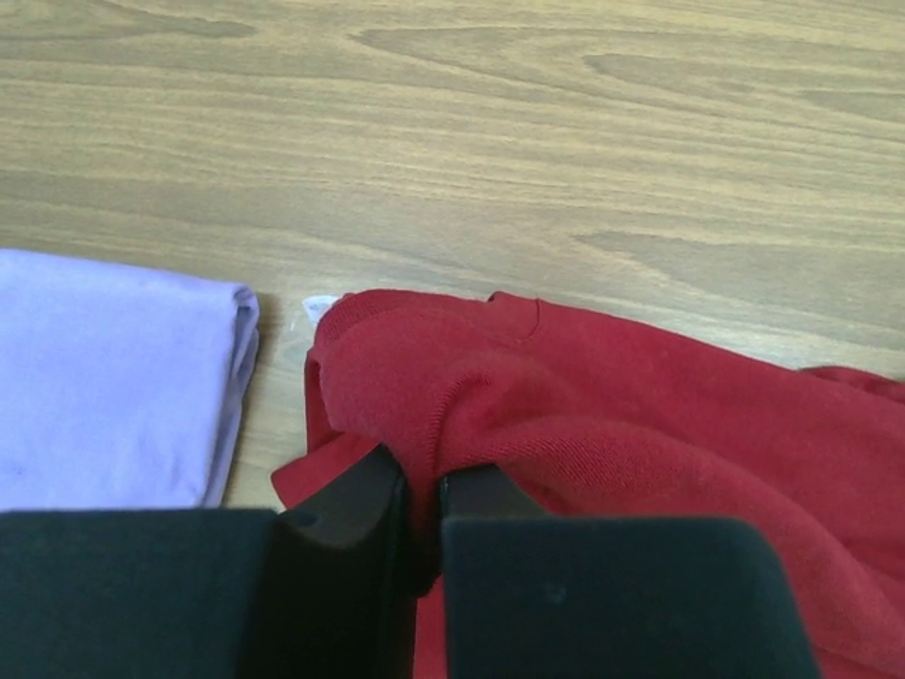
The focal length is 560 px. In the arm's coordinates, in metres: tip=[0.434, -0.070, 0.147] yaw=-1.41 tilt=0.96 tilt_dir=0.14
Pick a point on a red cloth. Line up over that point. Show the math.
Red cloth: pixel (730, 456)
Where the gripper would land: (439, 405)
Error right in the image ~ 0.140 m
Error up in the image ~ -0.025 m
Image right, in the arm's axes = (cos(yaw), sin(yaw)) = (cos(-1.41), sin(-1.41)) = (0.160, -0.987)
Image up, in the arm's axes = (-sin(yaw), cos(yaw)) = (0.987, 0.160)
Move = error right * image right + error up * image up = 0.140 * (0.160, -0.987) + (-0.025) * (0.987, 0.160) = (-0.002, -0.142) m
Target = tip + move = (0.434, -0.070) + (-0.002, -0.142) = (0.432, -0.212) m
Length of the move = sqrt((-0.002)**2 + (-0.142)**2) = 0.142 m
Lined up before moving (within 0.02 m)? 0.142 >= 0.02, so no
